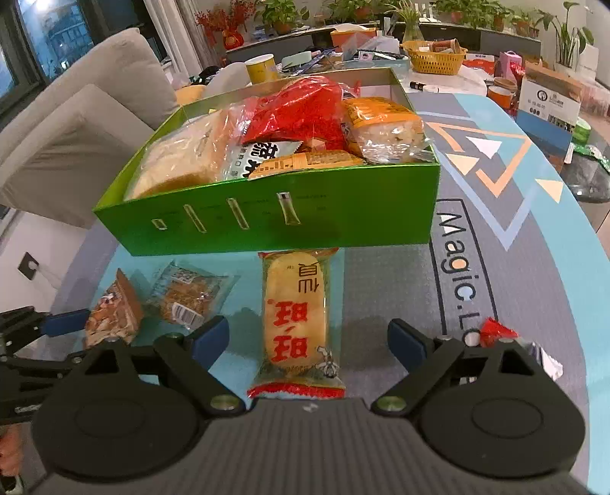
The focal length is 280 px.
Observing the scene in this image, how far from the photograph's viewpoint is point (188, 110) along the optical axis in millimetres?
319

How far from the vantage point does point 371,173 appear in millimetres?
148

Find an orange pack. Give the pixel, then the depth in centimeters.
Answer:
(385,117), 14.7 centimeters

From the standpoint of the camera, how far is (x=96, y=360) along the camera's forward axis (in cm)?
6.3

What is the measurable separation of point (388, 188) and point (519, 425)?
5.40 inches

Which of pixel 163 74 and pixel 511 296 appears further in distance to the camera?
pixel 163 74

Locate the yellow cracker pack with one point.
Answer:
[296,316]

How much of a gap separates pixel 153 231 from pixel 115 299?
0.066 m

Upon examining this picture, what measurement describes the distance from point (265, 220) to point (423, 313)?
0.117 meters

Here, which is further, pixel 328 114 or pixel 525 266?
pixel 328 114

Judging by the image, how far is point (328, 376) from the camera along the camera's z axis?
5.28 inches

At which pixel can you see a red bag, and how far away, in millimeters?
[297, 110], 217 millimeters

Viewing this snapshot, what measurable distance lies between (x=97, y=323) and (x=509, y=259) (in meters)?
0.321

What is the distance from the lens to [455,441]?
40 mm

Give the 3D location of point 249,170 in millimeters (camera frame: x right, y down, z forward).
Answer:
(-45, -65, 210)

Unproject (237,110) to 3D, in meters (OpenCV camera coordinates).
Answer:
(-0.059, -0.120, 0.210)

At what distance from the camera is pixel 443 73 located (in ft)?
2.011

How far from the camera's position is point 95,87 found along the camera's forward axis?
0.987 ft

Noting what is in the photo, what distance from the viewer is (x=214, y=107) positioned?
31.4cm

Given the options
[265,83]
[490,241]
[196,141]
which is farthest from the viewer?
[265,83]
